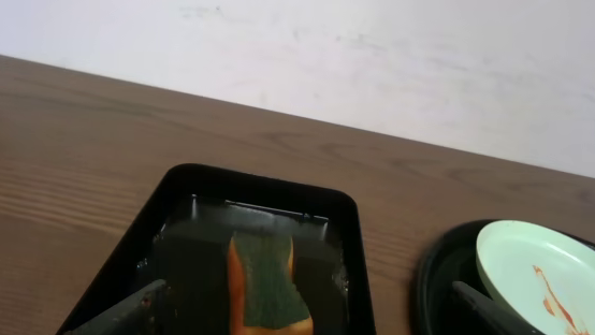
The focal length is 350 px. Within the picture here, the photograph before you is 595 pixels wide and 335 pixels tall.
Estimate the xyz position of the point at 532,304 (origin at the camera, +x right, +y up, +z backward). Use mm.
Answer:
(226, -132, -322)

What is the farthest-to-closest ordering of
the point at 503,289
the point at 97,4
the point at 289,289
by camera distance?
the point at 97,4, the point at 503,289, the point at 289,289

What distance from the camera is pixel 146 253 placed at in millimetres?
294

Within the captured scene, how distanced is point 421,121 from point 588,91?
268 mm

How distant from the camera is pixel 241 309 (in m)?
0.237

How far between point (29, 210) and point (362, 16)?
1.513 feet

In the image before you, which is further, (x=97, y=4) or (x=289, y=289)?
(x=97, y=4)

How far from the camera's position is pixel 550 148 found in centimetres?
60.5

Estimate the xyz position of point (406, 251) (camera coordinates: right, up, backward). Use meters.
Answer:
(0.115, -0.089, -0.363)

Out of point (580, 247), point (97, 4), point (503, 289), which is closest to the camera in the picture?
point (503, 289)

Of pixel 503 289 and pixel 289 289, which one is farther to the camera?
pixel 503 289

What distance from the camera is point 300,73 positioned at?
55.4 cm

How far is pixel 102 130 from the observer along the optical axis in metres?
0.449

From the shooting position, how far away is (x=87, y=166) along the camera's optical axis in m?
0.381

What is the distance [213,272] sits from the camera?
0.957ft

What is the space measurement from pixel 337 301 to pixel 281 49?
1.263 ft

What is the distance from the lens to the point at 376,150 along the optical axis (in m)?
0.550

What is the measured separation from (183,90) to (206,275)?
378mm

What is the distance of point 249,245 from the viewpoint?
0.283 metres

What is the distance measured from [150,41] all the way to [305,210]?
0.371 m

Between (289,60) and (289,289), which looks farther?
(289,60)

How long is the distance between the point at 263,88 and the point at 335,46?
131mm

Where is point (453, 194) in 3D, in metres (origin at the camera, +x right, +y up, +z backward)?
(0.220, -0.039, -0.482)
